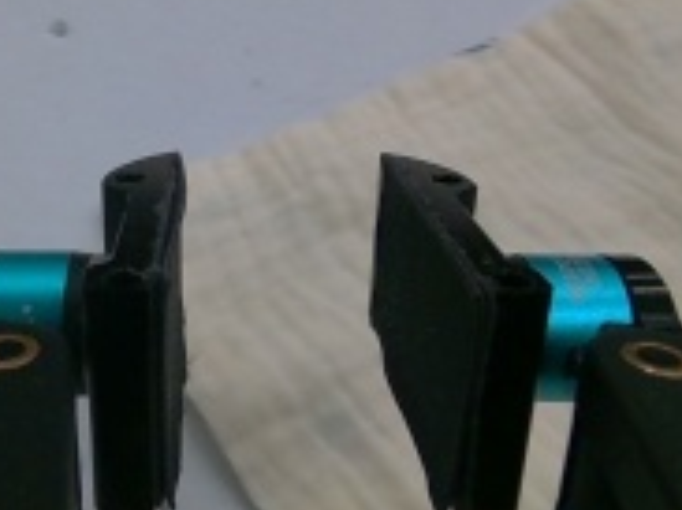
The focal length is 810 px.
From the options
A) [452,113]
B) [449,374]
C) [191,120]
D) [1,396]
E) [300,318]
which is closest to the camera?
[1,396]

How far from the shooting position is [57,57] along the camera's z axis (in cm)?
21.2

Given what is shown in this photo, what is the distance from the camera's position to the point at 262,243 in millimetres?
197

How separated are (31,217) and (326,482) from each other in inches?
3.53

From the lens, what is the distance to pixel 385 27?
248 millimetres

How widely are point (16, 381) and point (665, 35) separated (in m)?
0.26

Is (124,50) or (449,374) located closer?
(449,374)

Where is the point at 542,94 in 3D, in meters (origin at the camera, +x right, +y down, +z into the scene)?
(0.058, -0.048, 0.247)

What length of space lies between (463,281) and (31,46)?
0.18m

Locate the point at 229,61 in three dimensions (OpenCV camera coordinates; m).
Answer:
(-0.032, -0.055, 0.226)

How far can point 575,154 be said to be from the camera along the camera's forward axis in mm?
237

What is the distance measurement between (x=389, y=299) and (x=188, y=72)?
0.15 metres

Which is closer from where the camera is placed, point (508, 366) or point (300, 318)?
point (508, 366)

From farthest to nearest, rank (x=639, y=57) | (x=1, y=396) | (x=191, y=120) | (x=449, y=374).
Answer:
(x=639, y=57) → (x=191, y=120) → (x=449, y=374) → (x=1, y=396)

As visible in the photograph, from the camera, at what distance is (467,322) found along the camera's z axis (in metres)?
0.08

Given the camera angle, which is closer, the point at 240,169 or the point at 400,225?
the point at 400,225

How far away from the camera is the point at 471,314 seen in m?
0.08

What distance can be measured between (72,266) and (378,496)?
0.11 metres

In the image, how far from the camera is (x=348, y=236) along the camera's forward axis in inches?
8.03

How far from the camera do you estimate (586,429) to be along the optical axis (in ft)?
0.24

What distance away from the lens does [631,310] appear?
0.273ft

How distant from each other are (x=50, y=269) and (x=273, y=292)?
11.3 cm

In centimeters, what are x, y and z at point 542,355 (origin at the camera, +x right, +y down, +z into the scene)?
(1.8, 0.9, 7.9)
